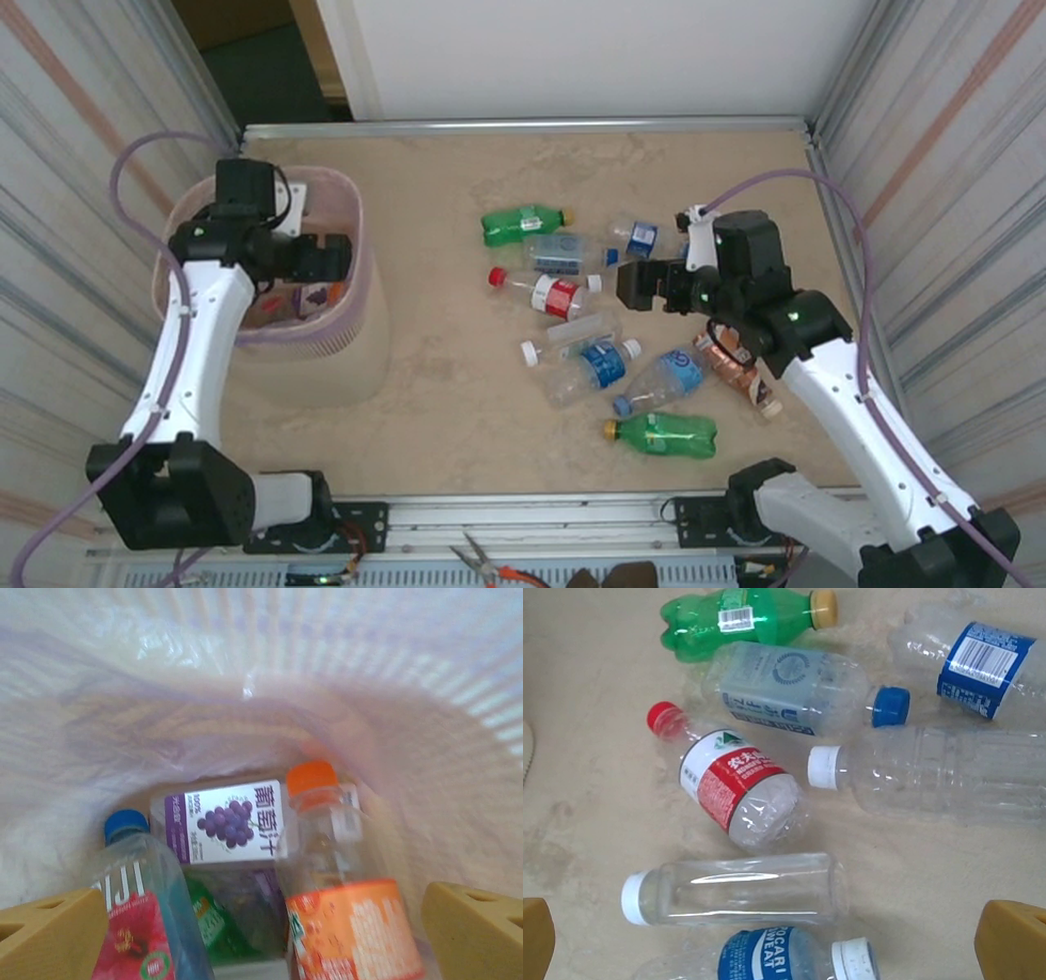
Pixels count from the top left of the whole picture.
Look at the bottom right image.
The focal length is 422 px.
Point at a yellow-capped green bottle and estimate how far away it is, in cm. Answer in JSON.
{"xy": [743, 615], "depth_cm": 35.0}
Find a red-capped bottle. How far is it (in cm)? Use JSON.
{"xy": [731, 780], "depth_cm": 28.5}
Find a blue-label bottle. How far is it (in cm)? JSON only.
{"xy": [998, 673], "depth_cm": 26.0}
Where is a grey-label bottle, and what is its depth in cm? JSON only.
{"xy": [796, 690], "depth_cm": 30.9}
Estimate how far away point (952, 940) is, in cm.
26.5
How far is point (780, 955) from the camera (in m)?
0.24
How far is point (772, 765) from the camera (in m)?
0.30
